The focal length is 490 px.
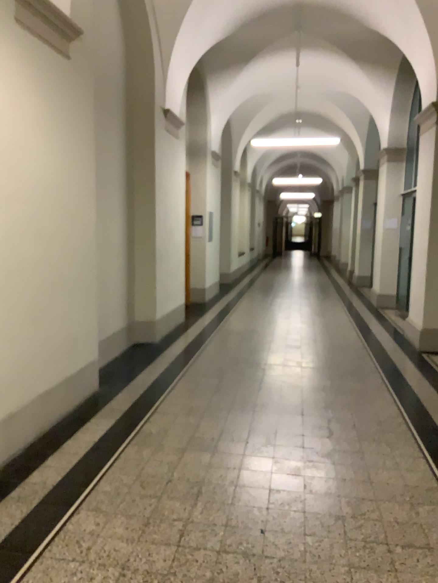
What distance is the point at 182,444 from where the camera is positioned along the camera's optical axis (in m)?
3.43

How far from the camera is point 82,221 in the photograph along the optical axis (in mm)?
4156

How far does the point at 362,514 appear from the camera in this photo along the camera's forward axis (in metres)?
2.65

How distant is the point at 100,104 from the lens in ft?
14.9

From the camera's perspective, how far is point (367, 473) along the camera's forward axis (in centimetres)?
309

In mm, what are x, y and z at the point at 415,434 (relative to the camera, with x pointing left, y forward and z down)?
(-1487, 3711, 1133)

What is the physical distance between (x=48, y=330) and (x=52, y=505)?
1.30 meters

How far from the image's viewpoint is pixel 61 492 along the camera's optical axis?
282 cm

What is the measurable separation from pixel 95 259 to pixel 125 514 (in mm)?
2445

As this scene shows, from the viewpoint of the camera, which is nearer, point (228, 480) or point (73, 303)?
point (228, 480)

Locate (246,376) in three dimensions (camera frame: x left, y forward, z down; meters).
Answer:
(-0.28, 4.96, 0.92)

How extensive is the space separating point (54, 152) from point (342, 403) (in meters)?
3.11

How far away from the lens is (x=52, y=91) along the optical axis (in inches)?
140

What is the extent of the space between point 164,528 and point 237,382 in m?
2.33

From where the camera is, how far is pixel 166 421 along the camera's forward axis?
3.82 m

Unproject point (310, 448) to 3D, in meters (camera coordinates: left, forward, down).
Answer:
(-0.63, 3.39, 1.13)

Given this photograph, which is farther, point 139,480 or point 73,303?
point 73,303

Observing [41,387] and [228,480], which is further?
[41,387]

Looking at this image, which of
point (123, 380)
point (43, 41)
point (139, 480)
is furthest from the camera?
point (123, 380)

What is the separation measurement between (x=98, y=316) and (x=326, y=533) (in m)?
2.88

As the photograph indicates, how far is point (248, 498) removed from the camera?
277 cm

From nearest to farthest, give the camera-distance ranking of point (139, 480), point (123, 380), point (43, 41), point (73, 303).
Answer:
1. point (139, 480)
2. point (43, 41)
3. point (73, 303)
4. point (123, 380)

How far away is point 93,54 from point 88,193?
1230 millimetres
